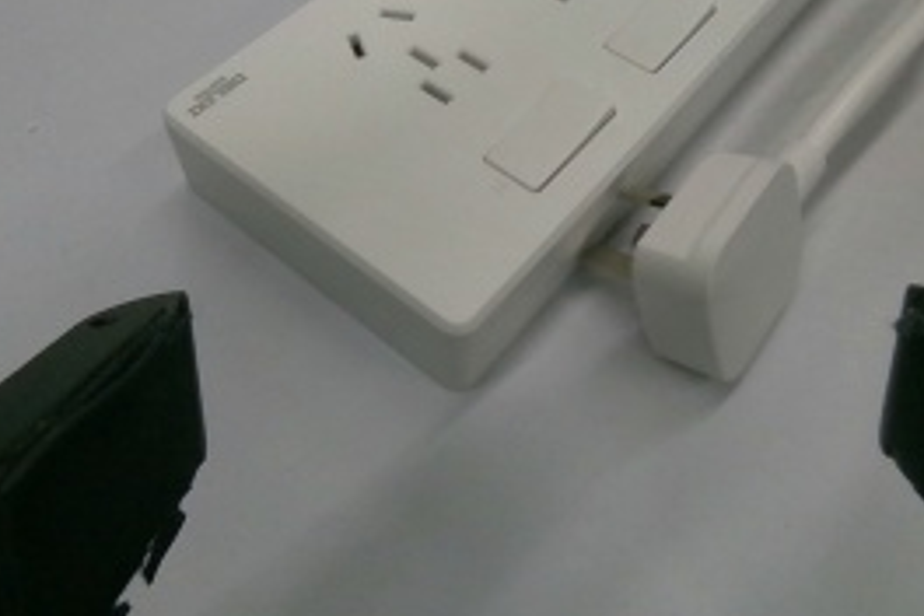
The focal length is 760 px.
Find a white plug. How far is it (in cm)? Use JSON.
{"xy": [719, 260], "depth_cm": 13.3}
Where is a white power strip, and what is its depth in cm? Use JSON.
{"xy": [474, 85], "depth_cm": 16.7}
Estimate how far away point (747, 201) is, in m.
0.138
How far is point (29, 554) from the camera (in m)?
0.061
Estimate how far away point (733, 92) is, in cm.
20.1
